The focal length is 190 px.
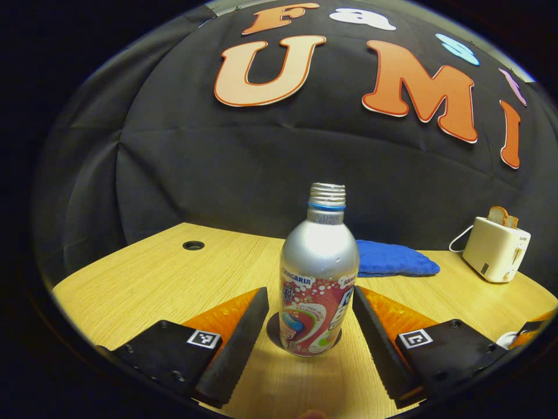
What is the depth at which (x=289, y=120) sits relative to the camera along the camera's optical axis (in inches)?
14.27

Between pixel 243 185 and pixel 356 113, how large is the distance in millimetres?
317

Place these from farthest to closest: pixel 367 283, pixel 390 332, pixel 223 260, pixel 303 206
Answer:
pixel 303 206, pixel 223 260, pixel 367 283, pixel 390 332

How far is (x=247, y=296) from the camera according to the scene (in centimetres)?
13.5

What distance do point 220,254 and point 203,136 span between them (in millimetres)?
321

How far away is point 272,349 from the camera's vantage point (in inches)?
5.88

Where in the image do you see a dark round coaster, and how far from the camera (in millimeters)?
(274, 329), 173 millimeters

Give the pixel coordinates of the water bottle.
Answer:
(319,274)

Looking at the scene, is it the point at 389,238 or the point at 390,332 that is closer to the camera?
the point at 390,332

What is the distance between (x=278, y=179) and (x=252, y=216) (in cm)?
12.1

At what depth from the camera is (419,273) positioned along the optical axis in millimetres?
280

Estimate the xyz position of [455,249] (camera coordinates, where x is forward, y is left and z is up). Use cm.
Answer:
(37.8, -55.4, -14.6)

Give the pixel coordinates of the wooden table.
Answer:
[167,274]

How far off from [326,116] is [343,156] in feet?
0.36

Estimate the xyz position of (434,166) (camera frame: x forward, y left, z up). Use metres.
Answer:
(0.326, -0.373, 0.127)

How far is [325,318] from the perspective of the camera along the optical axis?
0.11 m

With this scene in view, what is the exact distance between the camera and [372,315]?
95 millimetres

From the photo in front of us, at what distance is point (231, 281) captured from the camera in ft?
0.91

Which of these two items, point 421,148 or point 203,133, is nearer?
point 421,148

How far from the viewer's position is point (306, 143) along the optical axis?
1.225ft
